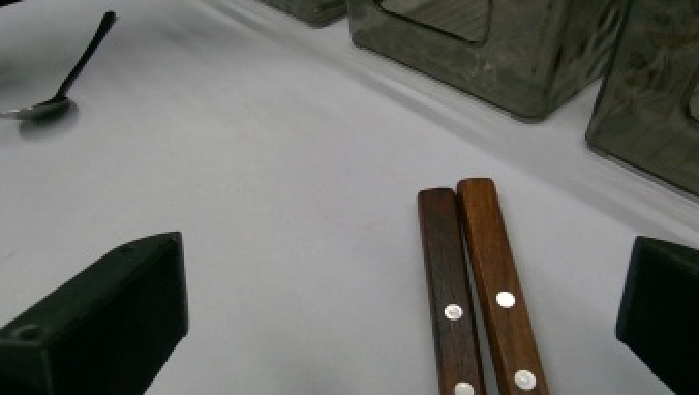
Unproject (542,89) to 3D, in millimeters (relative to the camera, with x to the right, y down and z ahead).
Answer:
(91, -51, 212)

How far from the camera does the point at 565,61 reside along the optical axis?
0.207 meters

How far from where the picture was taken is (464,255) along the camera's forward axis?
0.534 ft

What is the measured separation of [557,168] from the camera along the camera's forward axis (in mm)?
200

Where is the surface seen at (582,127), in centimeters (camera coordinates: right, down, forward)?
(11.3, -3.4, 21.8)

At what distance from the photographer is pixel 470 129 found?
8.98 inches

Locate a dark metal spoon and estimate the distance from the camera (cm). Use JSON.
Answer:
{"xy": [63, 83], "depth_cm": 31.4}

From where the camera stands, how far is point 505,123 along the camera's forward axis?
0.748 feet

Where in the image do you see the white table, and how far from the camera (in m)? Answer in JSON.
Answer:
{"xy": [259, 172], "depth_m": 0.224}

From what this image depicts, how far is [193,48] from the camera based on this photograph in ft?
1.104

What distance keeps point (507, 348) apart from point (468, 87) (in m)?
0.152

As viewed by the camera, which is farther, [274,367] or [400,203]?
[400,203]

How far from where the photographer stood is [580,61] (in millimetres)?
216

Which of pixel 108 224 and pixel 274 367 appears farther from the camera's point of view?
pixel 108 224

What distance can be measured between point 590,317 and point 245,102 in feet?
0.704

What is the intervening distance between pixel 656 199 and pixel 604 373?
84 millimetres

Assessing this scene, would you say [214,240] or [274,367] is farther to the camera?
[214,240]

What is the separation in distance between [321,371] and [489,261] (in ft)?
0.225

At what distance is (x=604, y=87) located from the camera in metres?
0.186
